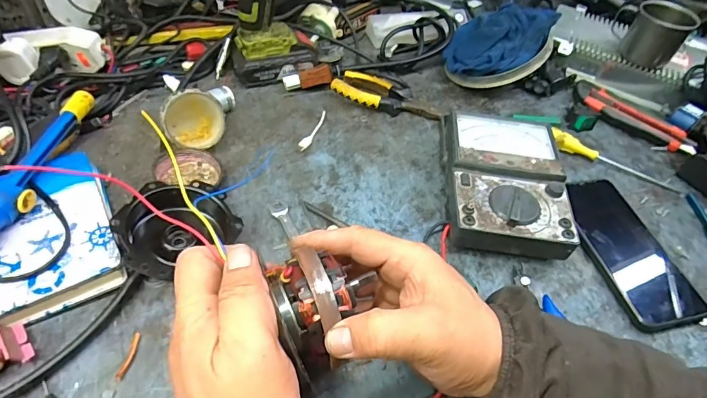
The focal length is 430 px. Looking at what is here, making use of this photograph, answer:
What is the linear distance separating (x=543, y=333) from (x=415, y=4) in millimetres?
564

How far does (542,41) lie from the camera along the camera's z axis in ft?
1.818

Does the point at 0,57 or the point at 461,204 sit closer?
the point at 461,204

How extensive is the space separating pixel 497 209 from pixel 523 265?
0.059 meters

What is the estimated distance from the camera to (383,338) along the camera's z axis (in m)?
0.229

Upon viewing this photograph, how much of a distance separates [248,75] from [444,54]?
0.874 ft

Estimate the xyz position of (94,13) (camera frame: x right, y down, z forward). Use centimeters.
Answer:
(-32.0, -22.8, 53.5)

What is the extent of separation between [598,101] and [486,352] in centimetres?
45.0

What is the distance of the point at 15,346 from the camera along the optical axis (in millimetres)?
308

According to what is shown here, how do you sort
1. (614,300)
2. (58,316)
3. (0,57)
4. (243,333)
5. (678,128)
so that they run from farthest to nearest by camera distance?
1. (678,128)
2. (0,57)
3. (614,300)
4. (58,316)
5. (243,333)

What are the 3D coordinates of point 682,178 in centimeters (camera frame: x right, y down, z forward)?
(38.2, -2.4, 50.4)

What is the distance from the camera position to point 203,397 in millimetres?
206

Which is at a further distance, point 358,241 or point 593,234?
point 593,234

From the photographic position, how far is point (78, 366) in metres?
0.319

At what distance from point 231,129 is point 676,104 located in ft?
1.871

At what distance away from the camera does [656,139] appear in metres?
0.542

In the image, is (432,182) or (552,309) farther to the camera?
(432,182)

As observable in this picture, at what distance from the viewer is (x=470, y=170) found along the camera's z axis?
0.428 metres

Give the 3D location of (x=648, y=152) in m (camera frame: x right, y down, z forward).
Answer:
(0.364, -0.058, 0.534)

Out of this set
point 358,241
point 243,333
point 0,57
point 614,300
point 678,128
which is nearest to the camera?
point 243,333

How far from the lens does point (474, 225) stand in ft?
1.255

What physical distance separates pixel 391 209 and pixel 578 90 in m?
0.337

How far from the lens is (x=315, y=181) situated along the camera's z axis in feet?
1.502
